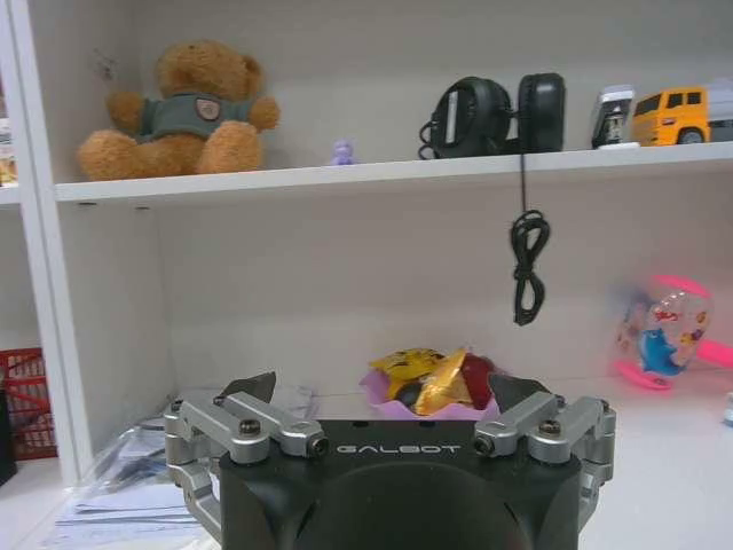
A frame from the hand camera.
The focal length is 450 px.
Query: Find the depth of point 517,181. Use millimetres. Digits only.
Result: 623
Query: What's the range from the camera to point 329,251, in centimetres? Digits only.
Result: 72.4
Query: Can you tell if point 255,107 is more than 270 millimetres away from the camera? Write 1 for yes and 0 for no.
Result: 1
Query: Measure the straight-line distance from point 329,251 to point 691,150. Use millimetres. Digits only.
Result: 486
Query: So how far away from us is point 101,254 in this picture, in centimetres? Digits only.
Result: 55.8
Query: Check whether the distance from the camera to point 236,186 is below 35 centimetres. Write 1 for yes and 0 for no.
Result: 0
